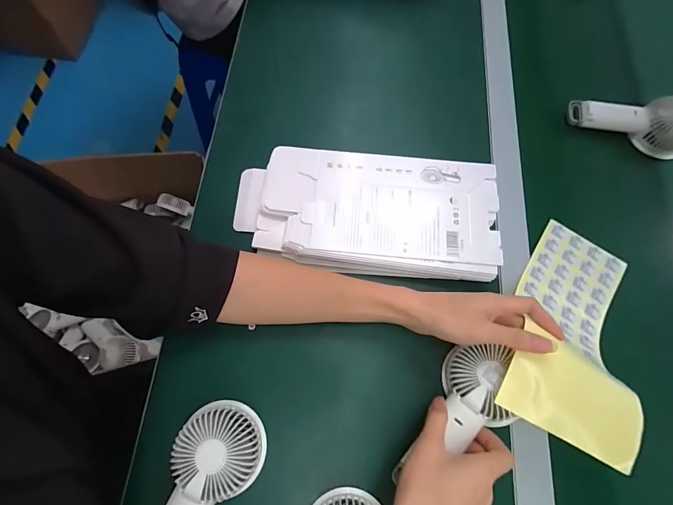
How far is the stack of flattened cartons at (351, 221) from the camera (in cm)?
44.5
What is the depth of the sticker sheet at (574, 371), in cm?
39.1
